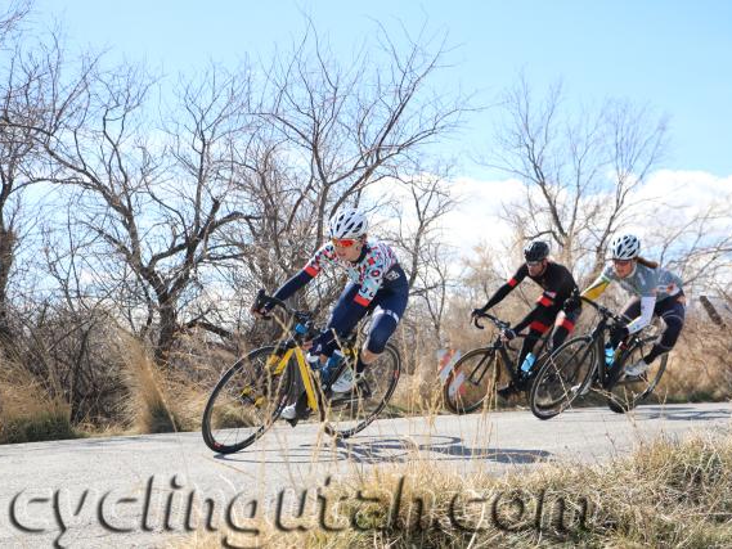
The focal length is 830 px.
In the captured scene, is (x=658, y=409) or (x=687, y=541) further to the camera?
(x=658, y=409)

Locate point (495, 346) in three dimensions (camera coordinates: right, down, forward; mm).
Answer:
(1579, 876, 10134)

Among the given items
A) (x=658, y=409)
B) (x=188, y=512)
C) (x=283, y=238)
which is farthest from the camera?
(x=283, y=238)

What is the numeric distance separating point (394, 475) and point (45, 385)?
8.60m

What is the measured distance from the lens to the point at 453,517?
14.3 ft

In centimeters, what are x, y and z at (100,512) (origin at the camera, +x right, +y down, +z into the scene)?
(-151, 136, 474)

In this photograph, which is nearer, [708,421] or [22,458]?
[22,458]

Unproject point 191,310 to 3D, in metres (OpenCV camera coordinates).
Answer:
(-2.95, 0.61, 13.99)

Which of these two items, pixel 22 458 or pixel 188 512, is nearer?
pixel 188 512

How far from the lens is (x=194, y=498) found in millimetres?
4881

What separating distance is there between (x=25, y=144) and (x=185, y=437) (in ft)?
24.7

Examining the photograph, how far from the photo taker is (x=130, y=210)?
14561mm

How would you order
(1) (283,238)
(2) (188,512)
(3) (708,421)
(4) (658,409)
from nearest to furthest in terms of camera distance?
(2) (188,512) < (3) (708,421) < (4) (658,409) < (1) (283,238)

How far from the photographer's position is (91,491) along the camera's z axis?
5.34 meters

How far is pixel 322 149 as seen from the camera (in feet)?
48.5

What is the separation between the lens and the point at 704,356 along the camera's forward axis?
50.7ft

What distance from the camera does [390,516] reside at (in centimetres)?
423

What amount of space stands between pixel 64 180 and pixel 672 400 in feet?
36.0

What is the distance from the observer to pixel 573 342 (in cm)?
990

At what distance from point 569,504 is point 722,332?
12.0 meters

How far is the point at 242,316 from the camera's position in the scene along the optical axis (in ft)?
44.1

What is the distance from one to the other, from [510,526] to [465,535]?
0.37 metres

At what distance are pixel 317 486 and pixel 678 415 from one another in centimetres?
726
